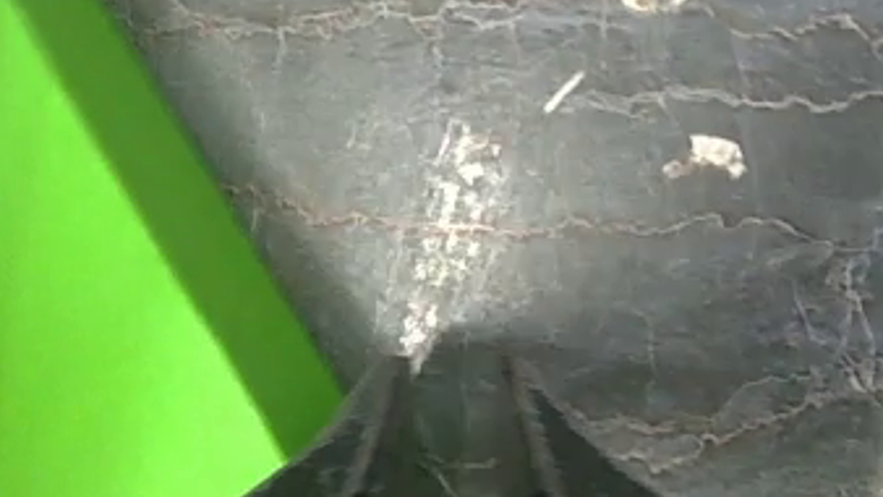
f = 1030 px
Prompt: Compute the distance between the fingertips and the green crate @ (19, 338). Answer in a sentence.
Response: The distance separating the green crate from the fingertips is 6 cm.

